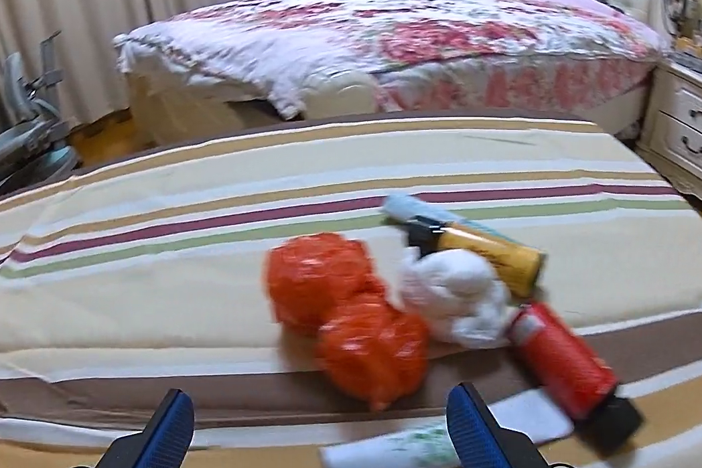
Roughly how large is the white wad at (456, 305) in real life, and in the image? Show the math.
Actual span ≈ 3.8 cm
Opposite edges: (455, 344), (458, 249)
Span in the image = √((458 − 455)² + (344 − 249)²) = 95 px
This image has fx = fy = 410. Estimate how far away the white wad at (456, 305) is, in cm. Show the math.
Distance = focal length × actual span ÷ span in the image = 410 × 3.8 ÷ 95 = 16.4 cm
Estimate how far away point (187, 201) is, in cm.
27.5
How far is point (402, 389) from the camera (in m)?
0.141
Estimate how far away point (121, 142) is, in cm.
207.0
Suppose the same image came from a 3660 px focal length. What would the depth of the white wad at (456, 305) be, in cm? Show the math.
Distance = focal length × actual span ÷ span in the image = 3660 × 3.8 ÷ 95 = 146.4 cm
